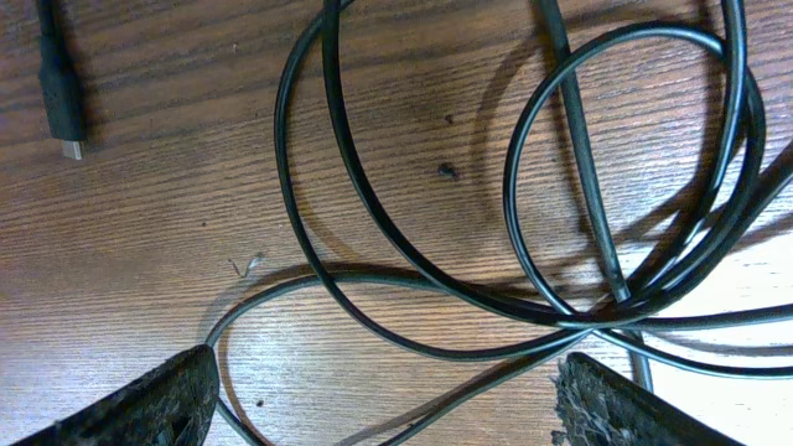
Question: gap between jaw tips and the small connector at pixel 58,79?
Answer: Approximately 14.6 centimetres

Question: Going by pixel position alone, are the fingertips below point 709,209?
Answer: Yes

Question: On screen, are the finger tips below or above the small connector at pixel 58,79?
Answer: Below

